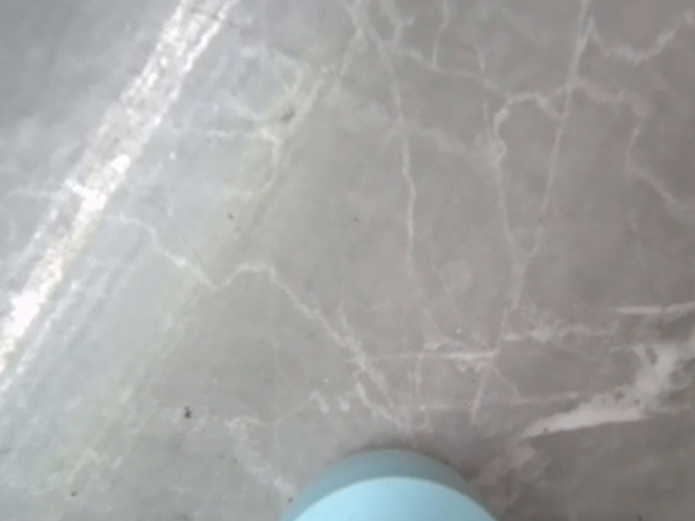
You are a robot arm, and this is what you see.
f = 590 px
What's the spatial distance between the spot at pixel x=683, y=396 and the spot at pixel x=15, y=470?
A: 5 inches
B: 1 inch
C: 3 inches
=> A: 5 inches
What is the distance between the camera and the spot at pixel x=390, y=379?
A: 7 inches
B: 4 inches
=> B: 4 inches
camera to the spot at pixel x=683, y=396 distance pls
A: 2 inches
B: 4 inches
=> B: 4 inches
Estimate the camera's range to the spot at pixel x=277, y=355.
A: 4 inches
B: 8 inches
=> A: 4 inches
Camera-to-spot at pixel x=15, y=470 range?
A: 8 inches
B: 18 inches
C: 38 inches
D: 4 inches
=> D: 4 inches
